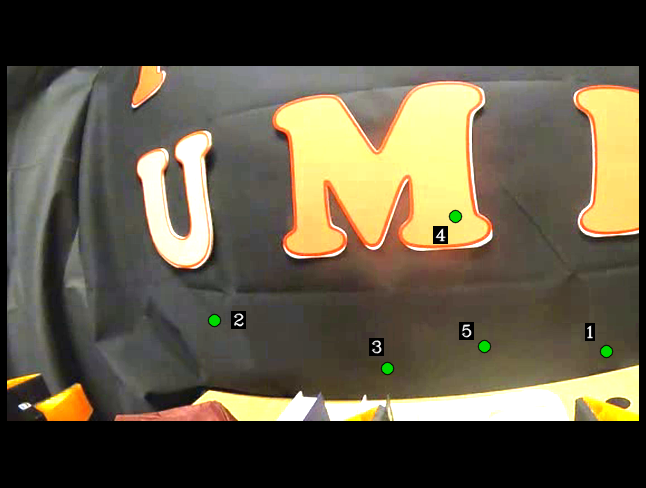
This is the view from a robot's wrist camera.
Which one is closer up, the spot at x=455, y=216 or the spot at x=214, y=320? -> The spot at x=455, y=216.
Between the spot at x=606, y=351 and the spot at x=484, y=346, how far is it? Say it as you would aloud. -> Two hundred seventy-four millimetres.
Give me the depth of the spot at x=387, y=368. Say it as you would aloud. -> Six hundred sixty-six millimetres.
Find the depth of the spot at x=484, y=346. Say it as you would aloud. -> Five hundred ninety-nine millimetres.
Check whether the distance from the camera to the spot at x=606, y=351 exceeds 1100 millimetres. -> No.
